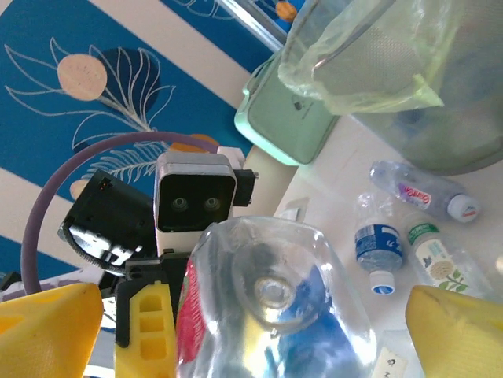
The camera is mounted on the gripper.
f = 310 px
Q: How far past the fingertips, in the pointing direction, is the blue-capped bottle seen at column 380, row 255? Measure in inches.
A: Around 10.6 in.
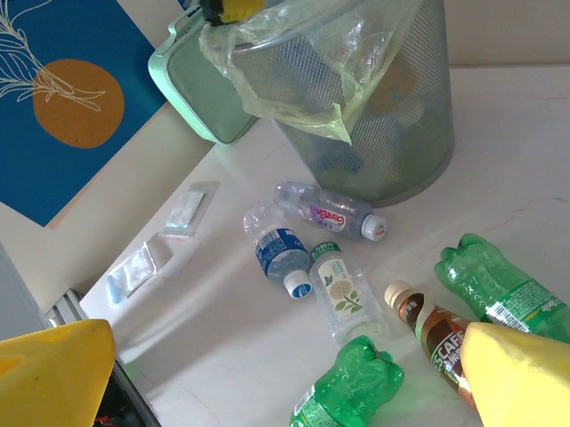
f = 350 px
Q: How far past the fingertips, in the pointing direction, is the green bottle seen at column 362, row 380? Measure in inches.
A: Around 5.6 in.
